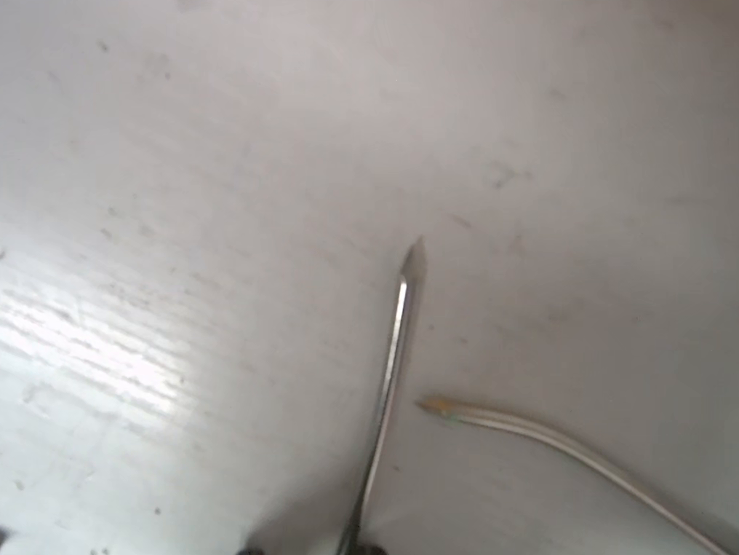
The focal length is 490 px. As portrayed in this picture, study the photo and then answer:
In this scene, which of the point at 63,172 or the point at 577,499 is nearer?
the point at 63,172

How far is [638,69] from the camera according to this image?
67mm

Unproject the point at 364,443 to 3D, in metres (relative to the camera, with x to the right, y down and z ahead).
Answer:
(-0.001, 0.024, 0.077)

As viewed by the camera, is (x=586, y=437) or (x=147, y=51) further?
(x=586, y=437)

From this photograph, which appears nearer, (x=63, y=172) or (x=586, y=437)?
(x=63, y=172)

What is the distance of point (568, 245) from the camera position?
7.3cm

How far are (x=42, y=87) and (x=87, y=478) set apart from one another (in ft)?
0.180

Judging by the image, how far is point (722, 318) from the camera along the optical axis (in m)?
0.079

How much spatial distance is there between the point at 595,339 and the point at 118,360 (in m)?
0.071

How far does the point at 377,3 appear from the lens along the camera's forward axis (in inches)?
2.39

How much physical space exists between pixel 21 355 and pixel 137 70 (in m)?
0.042

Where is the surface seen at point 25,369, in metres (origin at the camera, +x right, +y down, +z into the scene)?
(-0.051, 0.013, 0.066)

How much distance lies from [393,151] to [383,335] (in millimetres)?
24

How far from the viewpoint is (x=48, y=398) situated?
6.8cm

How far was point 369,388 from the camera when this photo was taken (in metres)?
0.074

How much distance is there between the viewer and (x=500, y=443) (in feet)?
0.263

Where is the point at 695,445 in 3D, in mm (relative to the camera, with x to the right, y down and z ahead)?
(51, 25, 85)

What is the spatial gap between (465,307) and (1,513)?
0.080 m

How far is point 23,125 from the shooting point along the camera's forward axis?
0.190 ft

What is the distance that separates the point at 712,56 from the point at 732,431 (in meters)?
0.053

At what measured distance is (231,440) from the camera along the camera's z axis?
0.242ft
